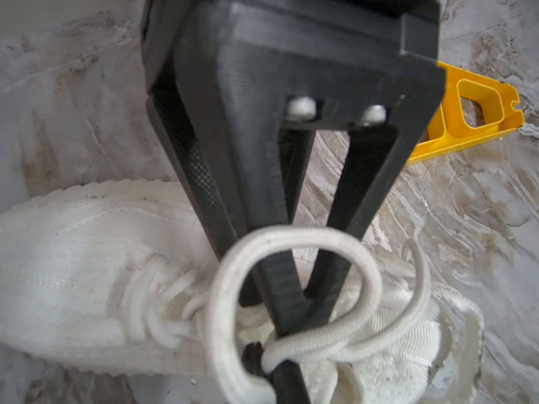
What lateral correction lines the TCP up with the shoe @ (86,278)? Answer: 7.5cm left
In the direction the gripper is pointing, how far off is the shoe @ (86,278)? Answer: 2.6cm
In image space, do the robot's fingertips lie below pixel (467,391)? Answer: no
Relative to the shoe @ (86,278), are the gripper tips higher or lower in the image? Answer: lower
